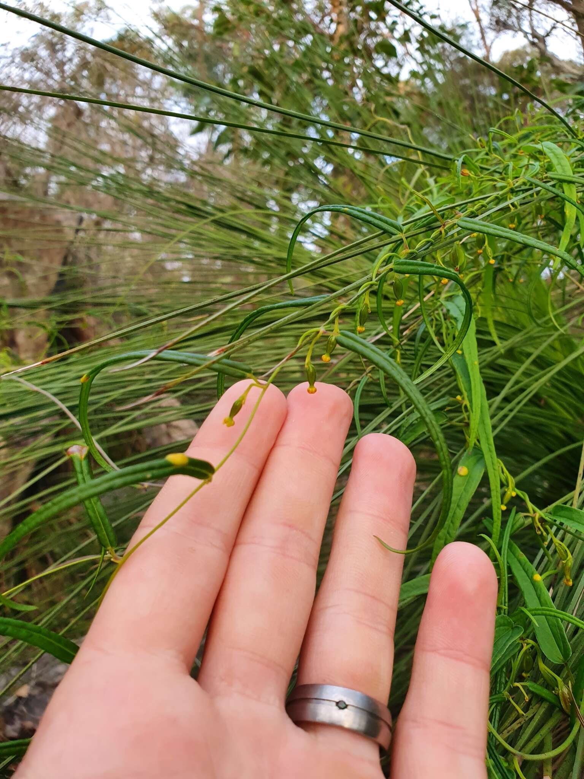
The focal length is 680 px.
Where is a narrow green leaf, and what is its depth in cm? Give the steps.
Location: (423, 413)
Endpoints: (353, 333), (446, 519)
Span in pixels = √((446 - 353)² + (519 - 333)²) = 208 px
Physical span ≈ 4.1 cm
Depth = focal length · physical span / span in pixels = 680 · 4.1 / 208 = 13.4 cm
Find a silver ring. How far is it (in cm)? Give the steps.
Location: (341, 710)
Endpoints: (289, 695), (391, 725)
Span in pixels = √((391 - 289)² + (725 - 695)²) = 106 px
Physical span ≈ 2.4 cm
Depth = focal length · physical span / span in pixels = 680 · 2.4 / 106 = 15.4 cm
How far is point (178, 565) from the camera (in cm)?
15.3
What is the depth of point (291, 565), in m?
0.17
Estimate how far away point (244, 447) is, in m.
0.17
